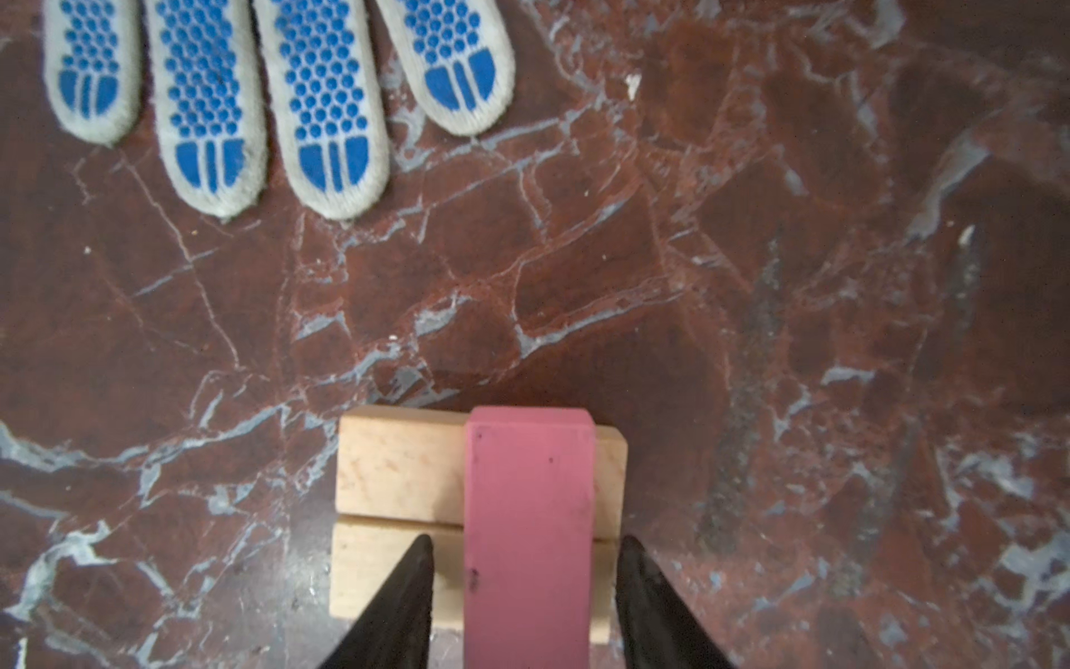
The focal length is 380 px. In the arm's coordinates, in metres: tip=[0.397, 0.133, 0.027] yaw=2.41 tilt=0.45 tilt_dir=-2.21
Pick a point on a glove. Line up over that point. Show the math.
Glove: pixel (324, 116)
Going straight down, the gripper lands at: (517, 553)
Error right in the picture ≈ -0.053 m
Error up in the picture ≈ 0.107 m
Picture right, in the arm's axes = (cos(yaw), sin(yaw)) = (cos(2.41), sin(2.41)) = (-0.744, 0.668)
Picture up, in the arm's axes = (-sin(yaw), cos(yaw)) = (-0.668, -0.744)
Move = error right · picture right + error up · picture up = -0.053 · (-0.744, 0.668) + 0.107 · (-0.668, -0.744) = (-0.032, -0.115) m
Goal = tip + move = (0.397, 0.133) + (-0.032, -0.115) = (0.365, 0.018) m
Distance to move = √((-0.032)² + (-0.115)²) = 0.119 m
Lined up before the move (within 0.02 m)? 0.119 ≥ 0.02, so no
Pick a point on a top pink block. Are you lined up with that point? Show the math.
Top pink block: pixel (530, 492)
Going straight down, the gripper lands at: (517, 553)
Error right in the picture ≈ 0.003 m
Error up in the picture ≈ 0.019 m
Picture right, in the arm's axes = (cos(yaw), sin(yaw)) = (cos(2.41), sin(2.41)) = (-0.744, 0.668)
Picture up, in the arm's axes = (-sin(yaw), cos(yaw)) = (-0.668, -0.744)
Move = error right · picture right + error up · picture up = 0.003 · (-0.744, 0.668) + 0.019 · (-0.668, -0.744) = (-0.015, -0.012) m
Goal = tip + move = (0.397, 0.133) + (-0.015, -0.012) = (0.382, 0.121) m
Distance to move = √((-0.015)² + (-0.012)²) = 0.019 m
Lined up (within 0.02 m)? 0.019 < 0.02, so yes
